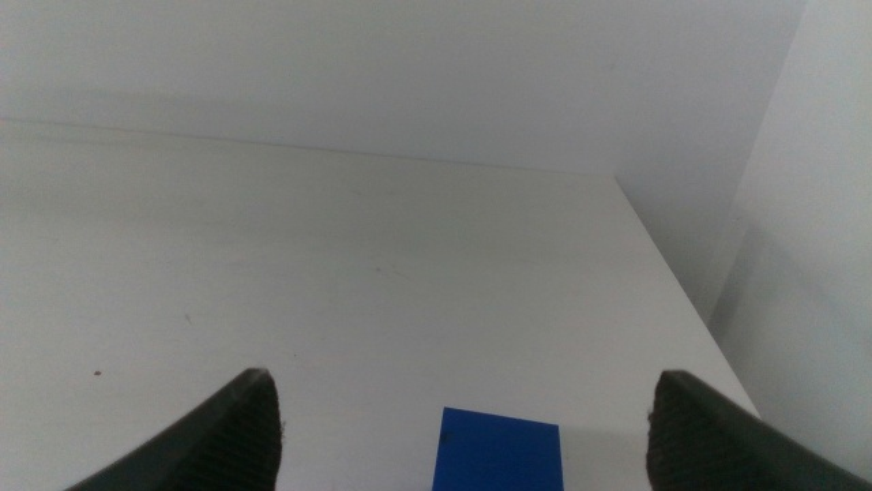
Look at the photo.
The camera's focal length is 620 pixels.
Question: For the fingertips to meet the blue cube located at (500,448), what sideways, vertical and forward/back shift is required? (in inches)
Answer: 0.8 inches to the right, 3.7 inches down, 4.2 inches forward

